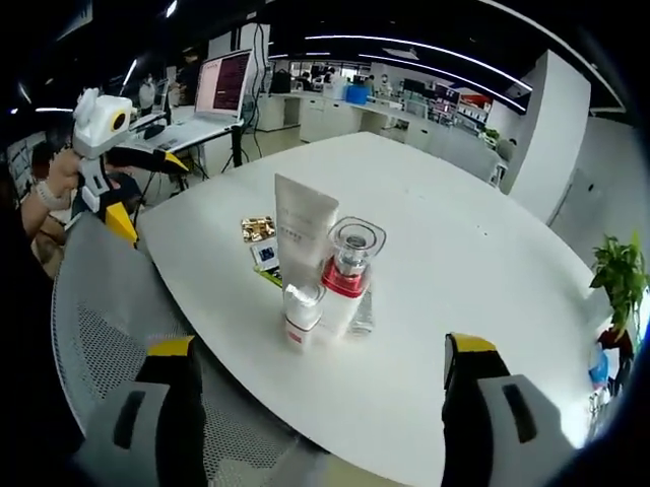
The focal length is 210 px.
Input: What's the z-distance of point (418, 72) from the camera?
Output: approx. 346.1 centimetres
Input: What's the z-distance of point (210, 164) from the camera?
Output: approx. 176.3 centimetres
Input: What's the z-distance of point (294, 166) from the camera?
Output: approx. 60.6 centimetres
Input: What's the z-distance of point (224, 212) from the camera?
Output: approx. 41.9 centimetres
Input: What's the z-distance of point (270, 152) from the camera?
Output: approx. 251.4 centimetres
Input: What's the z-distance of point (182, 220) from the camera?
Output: approx. 38.7 centimetres
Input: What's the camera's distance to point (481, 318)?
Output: approx. 27.7 centimetres
